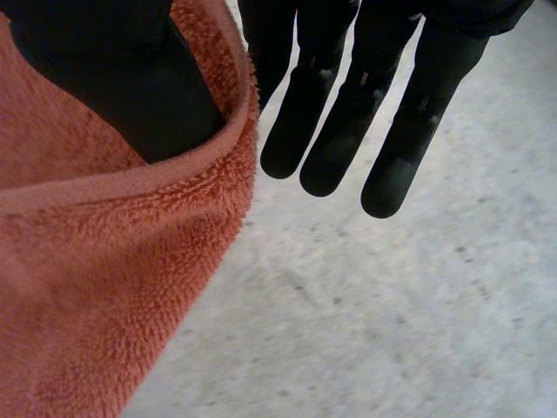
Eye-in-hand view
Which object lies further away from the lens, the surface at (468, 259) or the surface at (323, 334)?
The surface at (468, 259) is the more distant one.

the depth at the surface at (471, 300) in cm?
Its depth is about 54 centimetres.

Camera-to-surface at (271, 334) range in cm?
About 46 centimetres.

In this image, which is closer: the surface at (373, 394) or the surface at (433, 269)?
The surface at (373, 394) is nearer the lens.

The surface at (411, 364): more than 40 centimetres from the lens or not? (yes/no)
yes

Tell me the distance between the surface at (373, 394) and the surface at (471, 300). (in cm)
They're about 22 centimetres apart.

